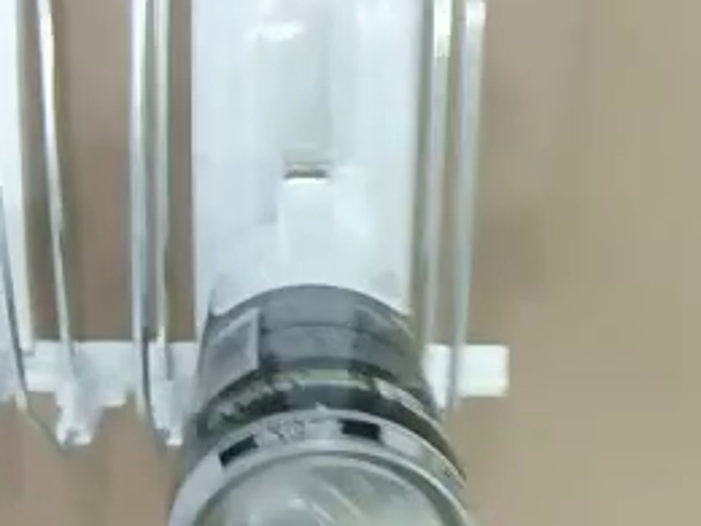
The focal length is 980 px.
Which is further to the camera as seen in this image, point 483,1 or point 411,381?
point 483,1

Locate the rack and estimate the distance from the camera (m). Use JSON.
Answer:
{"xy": [314, 44], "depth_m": 0.272}

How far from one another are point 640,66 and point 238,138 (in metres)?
0.12

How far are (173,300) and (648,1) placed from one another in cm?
17.2

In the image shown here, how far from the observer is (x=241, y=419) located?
0.17 metres

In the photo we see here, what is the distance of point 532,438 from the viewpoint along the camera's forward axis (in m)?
0.32

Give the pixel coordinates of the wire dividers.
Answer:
(451, 44)

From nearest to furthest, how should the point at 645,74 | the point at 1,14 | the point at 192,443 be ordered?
1. the point at 192,443
2. the point at 1,14
3. the point at 645,74

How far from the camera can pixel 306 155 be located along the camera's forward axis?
28.2cm

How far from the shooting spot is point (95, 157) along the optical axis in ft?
0.92

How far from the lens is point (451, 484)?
16.1cm

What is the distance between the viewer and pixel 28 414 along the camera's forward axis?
0.992ft

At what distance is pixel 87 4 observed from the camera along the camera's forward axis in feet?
0.88

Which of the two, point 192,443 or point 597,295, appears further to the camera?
point 597,295

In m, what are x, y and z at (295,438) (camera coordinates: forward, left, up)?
(0.158, 0.009, -0.028)

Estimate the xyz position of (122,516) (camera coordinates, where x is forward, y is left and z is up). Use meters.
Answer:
(0.319, 0.077, -0.086)

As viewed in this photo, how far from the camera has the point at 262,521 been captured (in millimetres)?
159

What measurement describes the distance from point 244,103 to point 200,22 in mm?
26

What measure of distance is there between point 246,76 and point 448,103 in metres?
0.06
